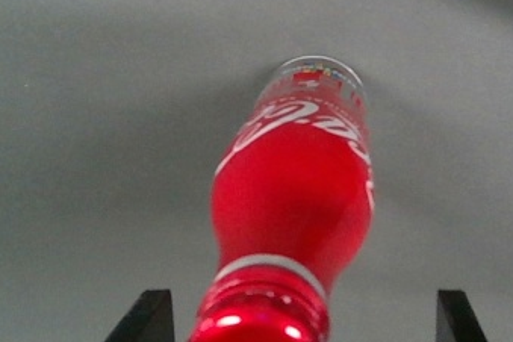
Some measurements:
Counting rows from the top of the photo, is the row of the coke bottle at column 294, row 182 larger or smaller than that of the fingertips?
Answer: The row number is smaller for the coke bottle at column 294, row 182.
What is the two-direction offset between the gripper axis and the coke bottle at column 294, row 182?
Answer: You'd move 0.1 centimetres to the left and 3.2 centimetres up.
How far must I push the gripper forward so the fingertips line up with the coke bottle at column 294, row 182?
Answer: 1.3 centimetres from the fingertips.
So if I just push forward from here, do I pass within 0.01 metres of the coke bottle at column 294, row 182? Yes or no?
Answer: No.
